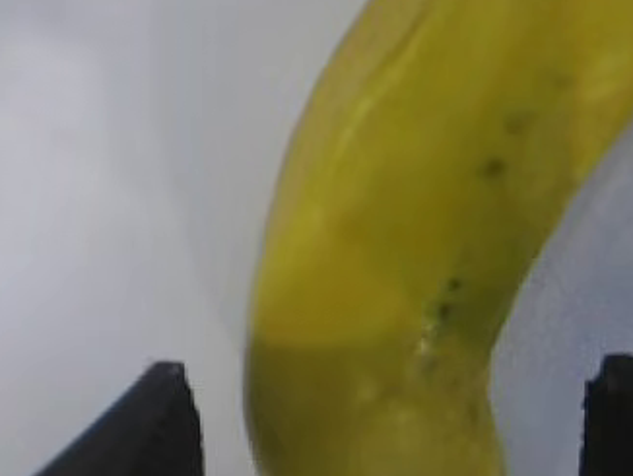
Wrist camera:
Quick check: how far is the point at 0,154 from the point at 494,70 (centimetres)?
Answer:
8.6 cm
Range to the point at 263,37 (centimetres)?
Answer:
14.3 cm
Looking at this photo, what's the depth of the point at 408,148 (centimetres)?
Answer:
10.6 cm
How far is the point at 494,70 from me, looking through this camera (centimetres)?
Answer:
10.2 cm
